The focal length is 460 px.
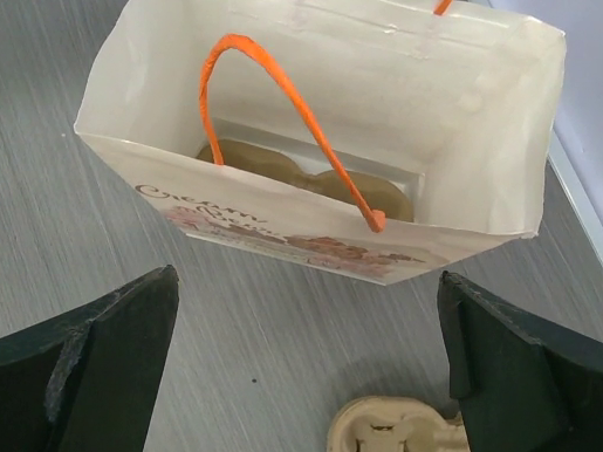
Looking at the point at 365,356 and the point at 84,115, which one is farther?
the point at 365,356

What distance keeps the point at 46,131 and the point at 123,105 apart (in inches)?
11.98

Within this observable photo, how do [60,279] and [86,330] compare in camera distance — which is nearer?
[86,330]

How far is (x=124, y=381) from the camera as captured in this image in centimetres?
11.0

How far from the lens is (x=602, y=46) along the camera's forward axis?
1.449 feet

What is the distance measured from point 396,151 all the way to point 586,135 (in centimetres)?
26.5

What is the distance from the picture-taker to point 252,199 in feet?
0.75

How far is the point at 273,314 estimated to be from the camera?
45.5 cm

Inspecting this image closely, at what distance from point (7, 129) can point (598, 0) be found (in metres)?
0.60

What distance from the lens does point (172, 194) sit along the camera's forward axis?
0.26 metres

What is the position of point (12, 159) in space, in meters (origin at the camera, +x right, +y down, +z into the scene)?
(-0.290, -0.066, 0.464)

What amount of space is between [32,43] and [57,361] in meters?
0.52

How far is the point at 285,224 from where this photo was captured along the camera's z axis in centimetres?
26.6

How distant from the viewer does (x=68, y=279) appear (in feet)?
1.47

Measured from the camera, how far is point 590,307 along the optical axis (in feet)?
1.58

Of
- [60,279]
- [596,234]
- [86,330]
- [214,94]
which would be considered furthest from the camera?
[596,234]

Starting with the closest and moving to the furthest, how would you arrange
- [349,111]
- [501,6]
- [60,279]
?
[349,111], [60,279], [501,6]

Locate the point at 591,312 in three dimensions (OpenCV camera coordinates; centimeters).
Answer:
(31.4, 9.3, 48.2)

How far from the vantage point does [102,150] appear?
20.8 cm

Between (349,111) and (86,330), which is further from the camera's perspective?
(349,111)

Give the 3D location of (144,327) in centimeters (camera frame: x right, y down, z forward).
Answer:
(-4.1, 2.7, 12.2)

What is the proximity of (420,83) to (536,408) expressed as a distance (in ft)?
0.79

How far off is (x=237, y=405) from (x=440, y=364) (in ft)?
0.68
